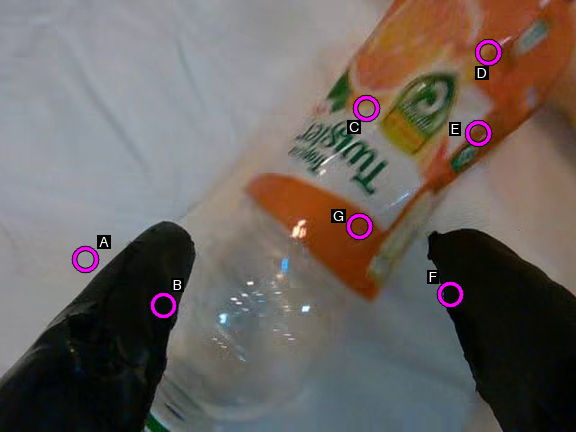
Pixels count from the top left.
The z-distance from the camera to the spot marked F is 0.095 m.
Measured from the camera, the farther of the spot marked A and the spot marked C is the spot marked A.
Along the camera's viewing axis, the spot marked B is 0.077 m out.
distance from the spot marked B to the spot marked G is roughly 0.052 m
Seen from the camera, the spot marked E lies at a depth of 0.099 m.
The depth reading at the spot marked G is 0.098 m.
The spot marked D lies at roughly 0.095 m from the camera.
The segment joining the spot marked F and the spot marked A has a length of 0.129 m.
